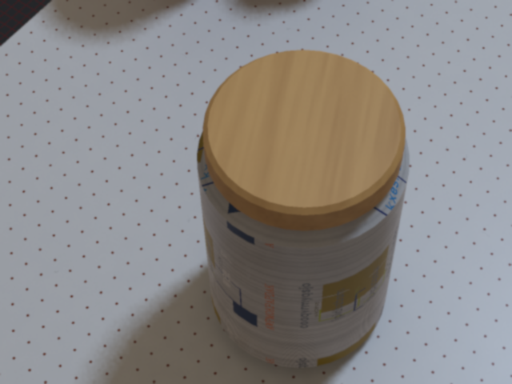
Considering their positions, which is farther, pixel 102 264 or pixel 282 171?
pixel 102 264

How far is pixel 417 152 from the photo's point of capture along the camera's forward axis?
56.9 cm

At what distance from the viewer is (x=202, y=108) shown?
58.6 cm

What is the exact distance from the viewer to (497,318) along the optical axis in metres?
0.52

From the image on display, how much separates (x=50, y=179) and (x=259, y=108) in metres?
0.18

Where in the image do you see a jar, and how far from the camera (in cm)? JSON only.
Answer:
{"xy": [302, 204], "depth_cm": 39.3}

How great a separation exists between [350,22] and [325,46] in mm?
22

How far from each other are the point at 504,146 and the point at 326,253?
0.19 metres

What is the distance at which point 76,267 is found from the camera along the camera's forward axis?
21.09 inches

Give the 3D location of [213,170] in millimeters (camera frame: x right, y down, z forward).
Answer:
(-16, -8, 406)

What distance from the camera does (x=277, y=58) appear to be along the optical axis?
1.409 ft

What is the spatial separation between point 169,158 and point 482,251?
165mm

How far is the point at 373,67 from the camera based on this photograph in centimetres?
59.9

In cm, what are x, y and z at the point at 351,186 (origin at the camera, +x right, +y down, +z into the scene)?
(3.4, -0.2, 39.7)

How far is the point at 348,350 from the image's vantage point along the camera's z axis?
498mm

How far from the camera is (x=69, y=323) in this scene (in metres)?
0.52

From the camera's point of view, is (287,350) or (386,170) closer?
(386,170)
